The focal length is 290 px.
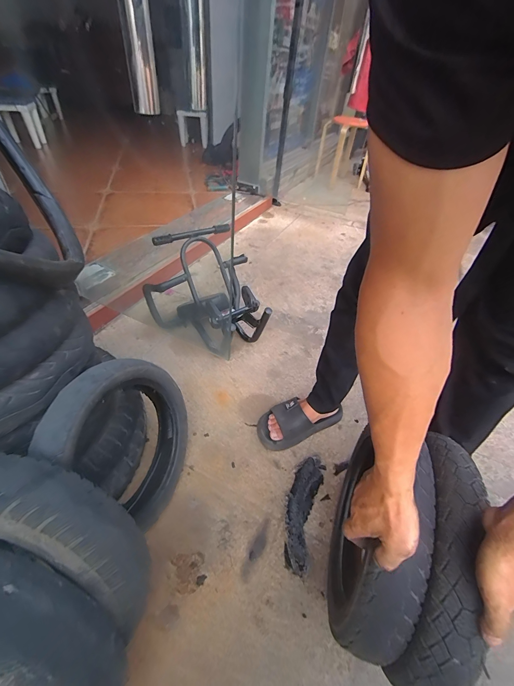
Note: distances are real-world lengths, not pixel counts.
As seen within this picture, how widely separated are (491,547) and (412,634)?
14.9cm

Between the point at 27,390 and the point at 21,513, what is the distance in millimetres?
178

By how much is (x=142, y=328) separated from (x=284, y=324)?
525 millimetres

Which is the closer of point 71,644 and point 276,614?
point 71,644

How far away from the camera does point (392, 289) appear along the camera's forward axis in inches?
9.54

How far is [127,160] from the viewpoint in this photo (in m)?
2.168

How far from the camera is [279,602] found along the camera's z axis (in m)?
0.562

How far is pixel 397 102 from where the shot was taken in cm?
18.2

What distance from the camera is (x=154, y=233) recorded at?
137.5 centimetres

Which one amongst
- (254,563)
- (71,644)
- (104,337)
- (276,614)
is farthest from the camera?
(104,337)

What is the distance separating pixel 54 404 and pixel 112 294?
66.3cm

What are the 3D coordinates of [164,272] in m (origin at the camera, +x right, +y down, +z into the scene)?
(-0.382, -0.289, 1.218)

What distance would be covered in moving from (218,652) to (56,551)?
37.7 cm

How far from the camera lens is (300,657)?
0.518 metres

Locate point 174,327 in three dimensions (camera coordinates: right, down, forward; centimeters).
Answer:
(-28.7, -5.3, 102.1)

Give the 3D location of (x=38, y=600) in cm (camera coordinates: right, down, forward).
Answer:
(-22.8, 26.9, 30.7)

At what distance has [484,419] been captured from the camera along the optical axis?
1.967 ft

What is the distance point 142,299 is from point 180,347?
0.914 ft

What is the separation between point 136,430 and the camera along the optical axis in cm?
69.6

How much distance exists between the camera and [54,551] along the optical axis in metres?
0.338

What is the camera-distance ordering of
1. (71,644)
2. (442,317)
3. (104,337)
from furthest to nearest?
(104,337)
(71,644)
(442,317)

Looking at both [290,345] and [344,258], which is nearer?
[290,345]

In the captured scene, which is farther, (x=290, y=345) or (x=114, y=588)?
(x=290, y=345)
